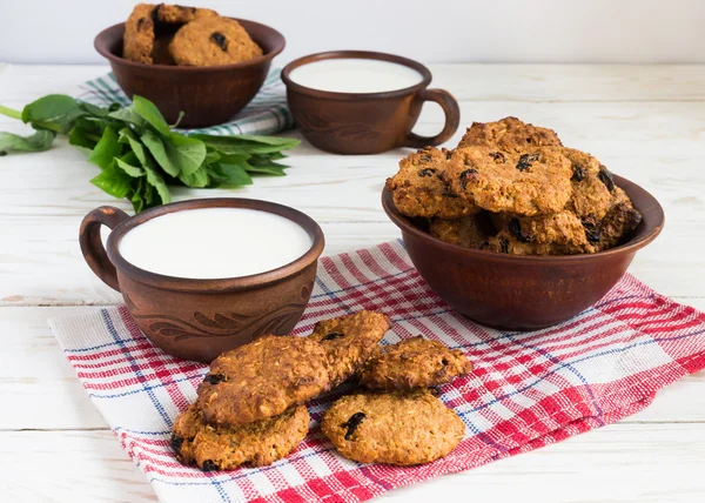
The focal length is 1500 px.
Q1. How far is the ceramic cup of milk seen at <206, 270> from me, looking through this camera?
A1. 84.9 cm.

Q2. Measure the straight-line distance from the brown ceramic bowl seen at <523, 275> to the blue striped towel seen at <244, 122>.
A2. 44.8 cm.

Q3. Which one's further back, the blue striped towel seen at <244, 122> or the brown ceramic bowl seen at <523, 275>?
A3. The blue striped towel.

